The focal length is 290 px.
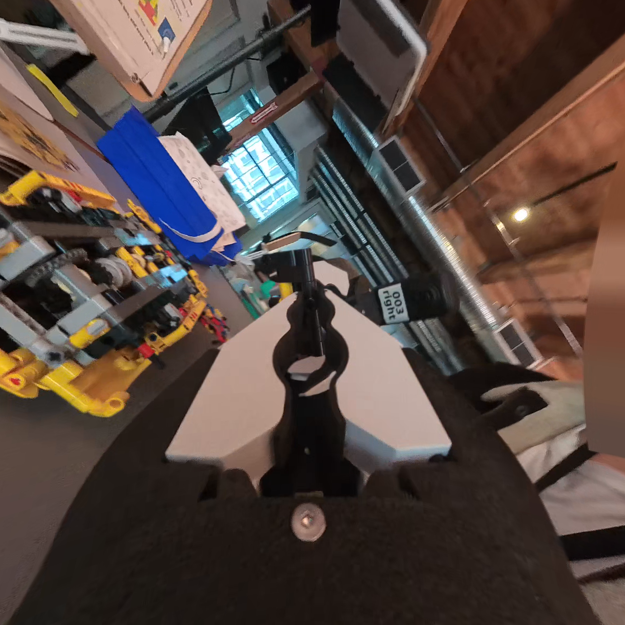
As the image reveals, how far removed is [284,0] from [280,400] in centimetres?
601.1

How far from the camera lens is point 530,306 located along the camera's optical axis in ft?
13.059

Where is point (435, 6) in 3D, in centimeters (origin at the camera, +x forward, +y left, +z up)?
(237.5, -98.9, 242.2)

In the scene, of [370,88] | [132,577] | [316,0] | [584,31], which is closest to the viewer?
[132,577]

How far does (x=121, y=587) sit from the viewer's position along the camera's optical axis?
0.041 m

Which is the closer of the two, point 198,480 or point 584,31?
point 198,480

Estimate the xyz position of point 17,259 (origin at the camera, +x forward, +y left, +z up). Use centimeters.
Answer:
(12.7, 12.7, 2.2)

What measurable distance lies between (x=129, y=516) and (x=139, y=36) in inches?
23.14

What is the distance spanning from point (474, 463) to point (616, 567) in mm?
263

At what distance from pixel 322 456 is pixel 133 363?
0.248 meters

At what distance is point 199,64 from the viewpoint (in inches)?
173.67

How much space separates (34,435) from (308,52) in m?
5.489

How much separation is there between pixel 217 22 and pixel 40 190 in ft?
18.224

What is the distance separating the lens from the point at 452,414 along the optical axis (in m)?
0.072

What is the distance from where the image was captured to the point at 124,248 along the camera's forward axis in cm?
20.9

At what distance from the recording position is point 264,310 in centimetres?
115.5

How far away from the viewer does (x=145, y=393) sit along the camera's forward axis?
9.13 inches

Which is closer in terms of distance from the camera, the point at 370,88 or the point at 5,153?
the point at 5,153

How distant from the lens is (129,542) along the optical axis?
0.047 m

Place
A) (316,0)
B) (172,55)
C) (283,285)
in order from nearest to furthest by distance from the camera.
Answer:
(283,285) → (172,55) → (316,0)

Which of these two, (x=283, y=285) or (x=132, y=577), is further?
(x=283, y=285)

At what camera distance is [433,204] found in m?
3.870

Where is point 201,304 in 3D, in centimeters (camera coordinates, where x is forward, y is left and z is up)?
(27.6, 10.4, 0.6)
